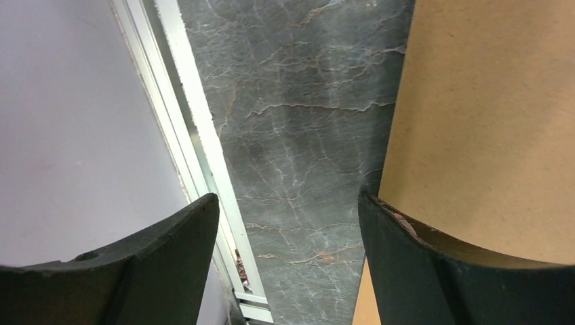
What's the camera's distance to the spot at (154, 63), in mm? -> 162 millimetres
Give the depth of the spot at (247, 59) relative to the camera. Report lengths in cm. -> 13 centimetres
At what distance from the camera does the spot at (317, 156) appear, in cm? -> 15 centimetres
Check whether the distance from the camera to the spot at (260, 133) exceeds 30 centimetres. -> No
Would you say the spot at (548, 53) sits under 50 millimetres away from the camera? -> No
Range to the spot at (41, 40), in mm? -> 149 millimetres
